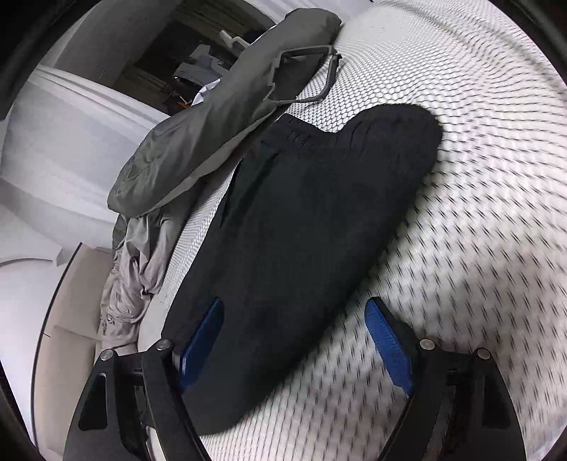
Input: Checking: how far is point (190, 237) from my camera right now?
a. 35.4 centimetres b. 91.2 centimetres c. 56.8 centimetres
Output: c
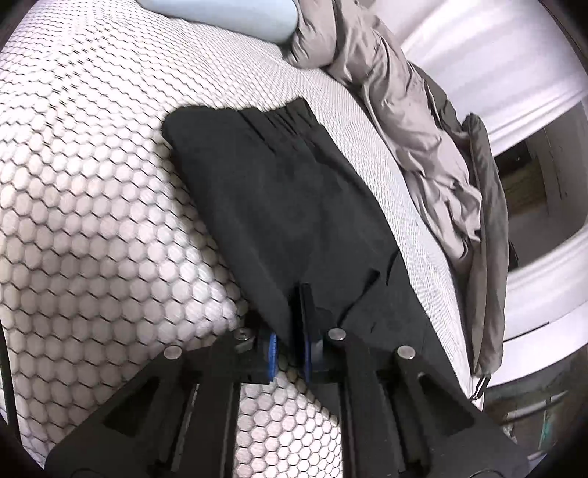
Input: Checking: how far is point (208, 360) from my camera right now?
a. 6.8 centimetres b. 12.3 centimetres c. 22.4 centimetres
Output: a
